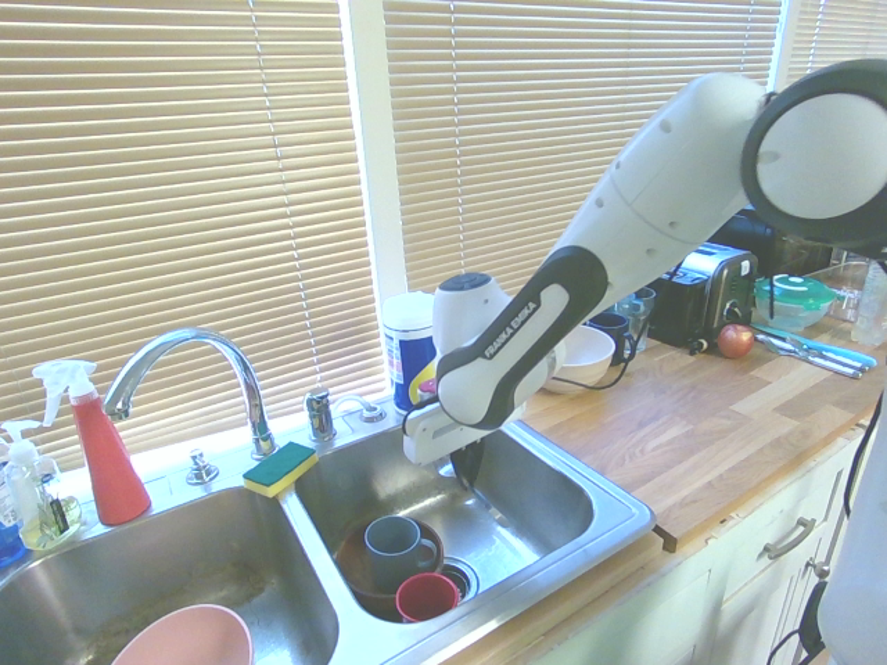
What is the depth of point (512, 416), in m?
0.825
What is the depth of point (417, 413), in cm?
73.0
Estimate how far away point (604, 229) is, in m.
0.472
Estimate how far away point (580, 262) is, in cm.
47.4
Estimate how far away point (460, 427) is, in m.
0.769
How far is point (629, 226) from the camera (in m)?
0.460
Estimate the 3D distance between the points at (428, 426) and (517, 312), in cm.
27.1
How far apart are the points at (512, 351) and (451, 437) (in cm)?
26.9
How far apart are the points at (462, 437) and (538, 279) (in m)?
0.348
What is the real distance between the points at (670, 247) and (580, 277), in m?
0.078
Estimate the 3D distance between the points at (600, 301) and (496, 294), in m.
0.196
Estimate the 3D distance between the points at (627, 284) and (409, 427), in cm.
36.6
